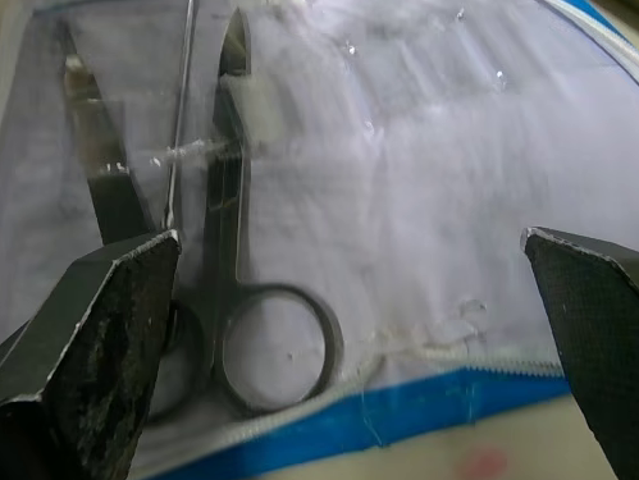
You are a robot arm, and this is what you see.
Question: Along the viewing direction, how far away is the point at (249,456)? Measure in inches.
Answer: About 3.3in.

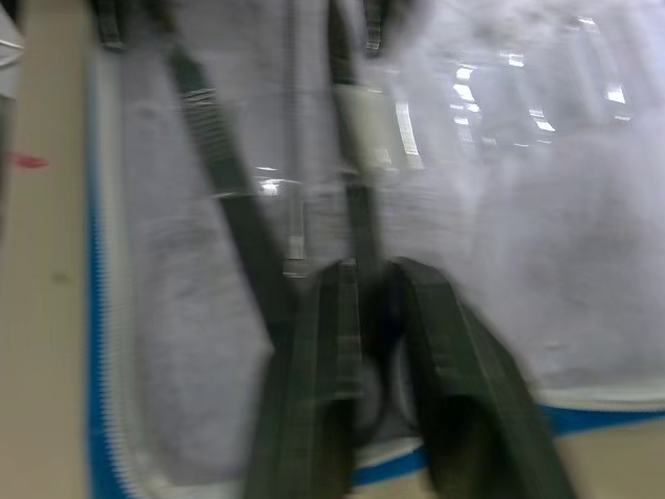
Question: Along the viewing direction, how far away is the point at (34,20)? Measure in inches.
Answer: About 4.9in.

